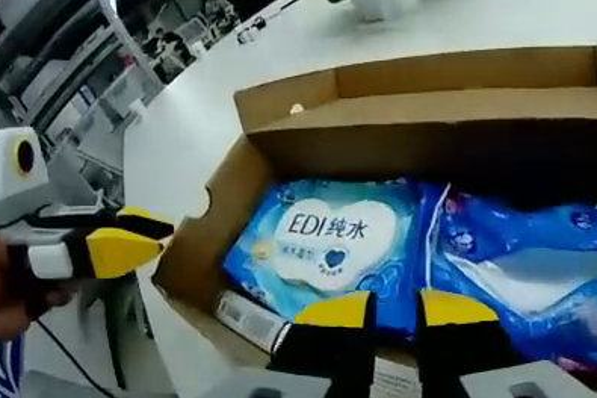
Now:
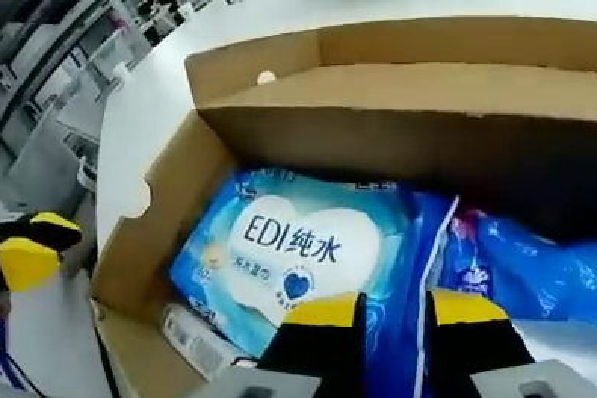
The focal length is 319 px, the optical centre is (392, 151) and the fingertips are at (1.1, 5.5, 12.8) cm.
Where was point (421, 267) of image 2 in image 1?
[424, 234]
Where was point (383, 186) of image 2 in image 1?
[396, 182]
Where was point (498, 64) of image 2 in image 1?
[479, 86]
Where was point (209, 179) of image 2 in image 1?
[255, 190]
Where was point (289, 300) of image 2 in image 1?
[329, 268]
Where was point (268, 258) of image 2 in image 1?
[310, 242]
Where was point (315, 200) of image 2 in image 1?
[344, 197]
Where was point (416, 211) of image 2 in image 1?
[420, 197]
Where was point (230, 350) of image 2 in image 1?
[278, 319]
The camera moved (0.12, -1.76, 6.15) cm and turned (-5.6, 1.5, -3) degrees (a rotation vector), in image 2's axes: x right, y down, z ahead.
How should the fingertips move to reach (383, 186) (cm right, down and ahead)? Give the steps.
Match in image 1: (396, 182)
Lens distortion: small
With the camera's turn undone = (396, 182) rotated by (5.6, -1.5, 3) degrees = (387, 151)
Parallax in y = 151 - 186 = -35 px
Pixels from centre = 151 - 151 = 0 px
Depth = (focal length * move down - pixels from centre * move ahead) / parallax = (319 * (-1.76) - 0 * 6.15) / (-35) = (-561.44 - 0) / (-35) = -561.44 / (-35) = 16.0 cm
Right of the camera = (x - centre x) * depth / focal length = (383 - 392) * 16.0 / 319 = -0.5 cm
Down from the camera = (y - centre y) * depth / focal length = (186 - 151) * 16.0 / 319 = 1.8 cm
Offset = (right, down, depth) - fingertips = (-0.5, 1.8, 16.0) - (1.1, 5.5, 12.8) = (-1.6, -3.7, 3.2) cm
Between the fingers? no
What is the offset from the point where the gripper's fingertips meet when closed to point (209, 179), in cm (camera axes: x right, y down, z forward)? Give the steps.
Match in image 1: (255, 190)
Lens distortion: too large to triangulate
Depth by eye ≈ 19.8 cm
Right of the camera ≈ -13.0 cm
Down from the camera ≈ 2.0 cm
Offset = (right, down, depth) - fingertips = (-13.0, 2.0, 19.8) - (1.1, 5.5, 12.8) = (-14.1, -3.5, 7.0) cm
Between the fingers? no
